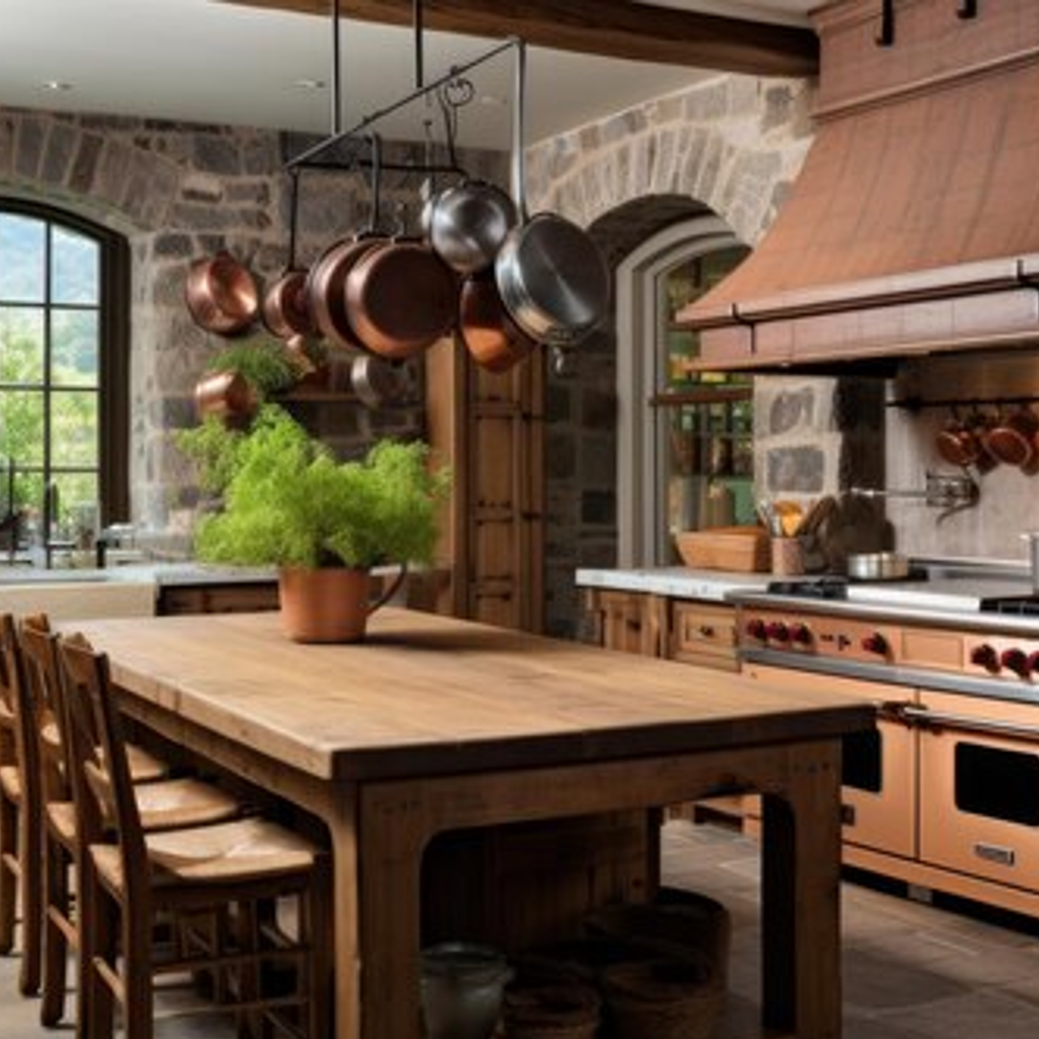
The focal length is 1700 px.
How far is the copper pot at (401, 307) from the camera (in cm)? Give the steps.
Edge pixels: (400, 240), (400, 360)
Real size ≈ 30.1 cm
Apparent size = 360 - 240 = 120 px
Distance from the camera = focal length × real size / apparent size = 1700 × 30.1 / 120 = 426.4 cm
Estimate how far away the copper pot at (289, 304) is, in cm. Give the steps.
Edge pixels: (287, 269), (287, 339)
Real size ≈ 21.1 cm
Apparent size = 339 - 269 = 70 px
Distance from the camera = focal length × real size / apparent size = 1700 × 21.1 / 70 = 512.4 cm
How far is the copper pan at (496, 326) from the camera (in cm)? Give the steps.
Edge pixels: (466, 281), (518, 363)
Real size ≈ 24.5 cm
Apparent size = √((518 - 466)² + (363 - 281)²) = 97 px
Distance from the camera = focal length × real size / apparent size = 1700 × 24.5 / 97 = 429.4 cm
